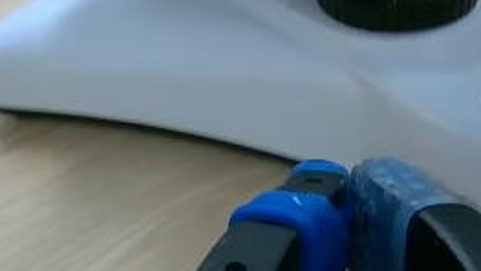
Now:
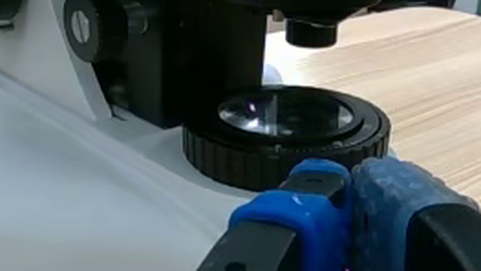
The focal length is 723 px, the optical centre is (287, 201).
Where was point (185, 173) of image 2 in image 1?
[319, 19]
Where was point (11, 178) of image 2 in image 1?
[177, 29]
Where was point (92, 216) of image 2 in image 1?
[248, 57]
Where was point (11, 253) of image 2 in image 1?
[185, 88]
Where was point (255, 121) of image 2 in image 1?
out of view
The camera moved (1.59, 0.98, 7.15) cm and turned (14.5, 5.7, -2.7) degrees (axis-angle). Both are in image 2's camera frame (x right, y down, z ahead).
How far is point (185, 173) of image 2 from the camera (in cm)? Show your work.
Match in image 1: (319, 19)
Lens distortion: small
Without the rotation = (319, 19) rotated by (-14.5, -5.7, 2.7) degrees = (251, 206)
Disparity in x = 251 - 185 = 66 px
Pixels from centre = 251 - 287 = -36 px
Depth = (focal length * move right - pixels from centre * move ahead) / disparity = (723 * 1.59 - (-36) * 7.15) / 66 = (1149.57 - (-257.4)) / 66 = 1406.97 / 66 = 21.3 cm
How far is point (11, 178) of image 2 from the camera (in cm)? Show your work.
Match in image 1: (177, 29)
Lens distortion: small
Without the rotation = (177, 29) rotated by (-14.5, -5.7, 2.7) degrees = (110, 207)
Disparity in x = 110 - 11 = 99 px
Pixels from centre = 110 - 287 = -177 px
Depth = (focal length * move right - pixels from centre * move ahead) / disparity = (723 * 1.59 - (-177) * 7.15) / 99 = (1149.57 - (-1265.55)) / 99 = 2415.12 / 99 = 24.4 cm
